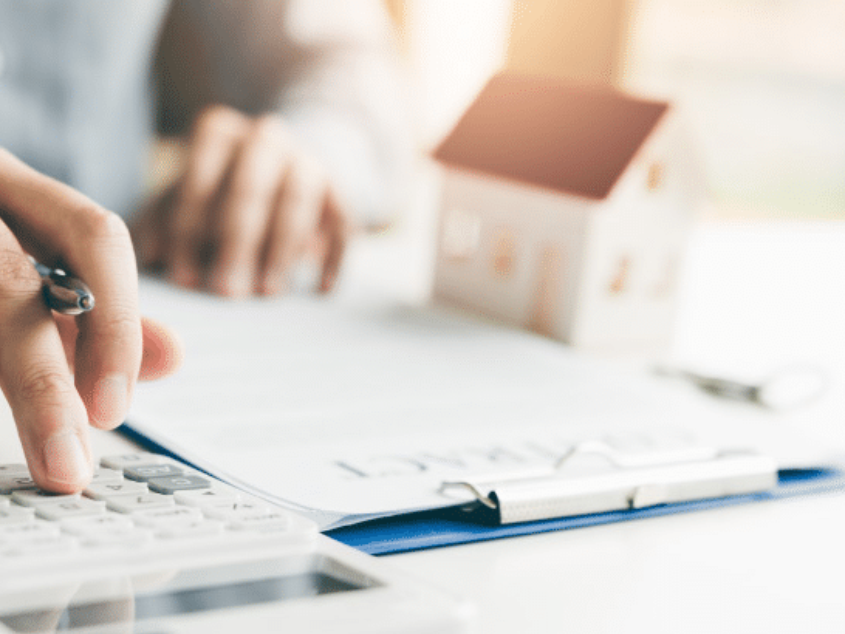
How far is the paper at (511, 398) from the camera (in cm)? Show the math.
Edges: (132, 402), (826, 463)
Real span ≈ 37.8 cm
Span in pixels = √((826 - 132)² + (463 - 402)²) = 697 px
Focal length ≈ 1080 px
Depth = focal length × real span / span in pixels = 1080 × 37.8 / 697 = 58.6 cm
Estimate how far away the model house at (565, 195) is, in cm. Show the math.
Edges: (572, 81), (572, 346)
Real span ≈ 19.1 cm
Span in pixels = 346 - 81 = 265 px
Depth = focal length × real span / span in pixels = 1080 × 19.1 / 265 = 77.8 cm
